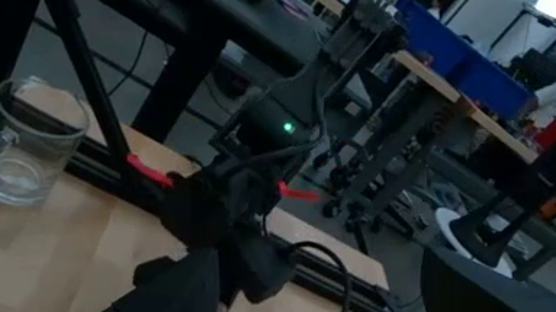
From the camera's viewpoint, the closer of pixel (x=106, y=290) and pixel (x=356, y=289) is pixel (x=106, y=290).
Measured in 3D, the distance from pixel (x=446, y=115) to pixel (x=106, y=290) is 2.35 m.
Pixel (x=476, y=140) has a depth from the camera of 2.71 m.
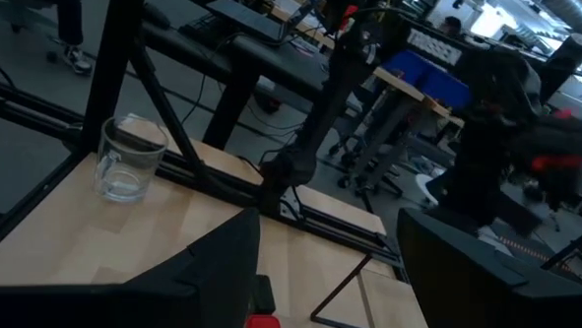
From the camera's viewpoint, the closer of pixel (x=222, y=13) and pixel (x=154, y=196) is pixel (x=154, y=196).
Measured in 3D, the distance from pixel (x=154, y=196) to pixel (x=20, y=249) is 0.21 m.
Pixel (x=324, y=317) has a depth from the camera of 0.57 m.
